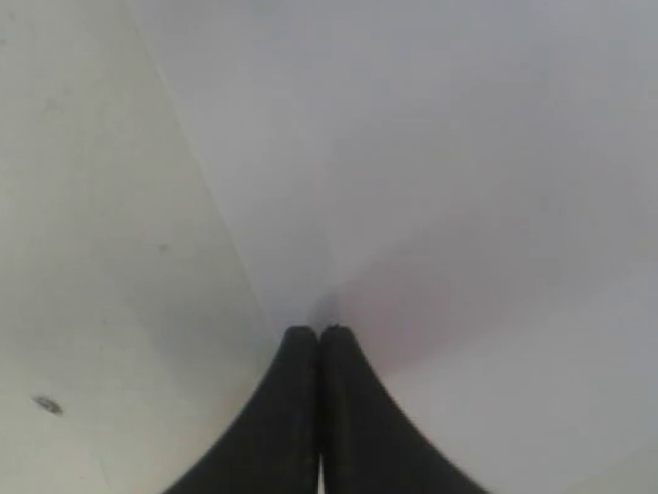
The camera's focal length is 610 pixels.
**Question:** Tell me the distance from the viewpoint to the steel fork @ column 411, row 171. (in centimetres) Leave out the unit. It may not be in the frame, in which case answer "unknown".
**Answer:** unknown

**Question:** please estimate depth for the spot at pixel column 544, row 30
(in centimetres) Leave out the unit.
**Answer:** 13

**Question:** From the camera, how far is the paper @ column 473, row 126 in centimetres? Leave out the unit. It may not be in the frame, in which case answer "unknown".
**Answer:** 13

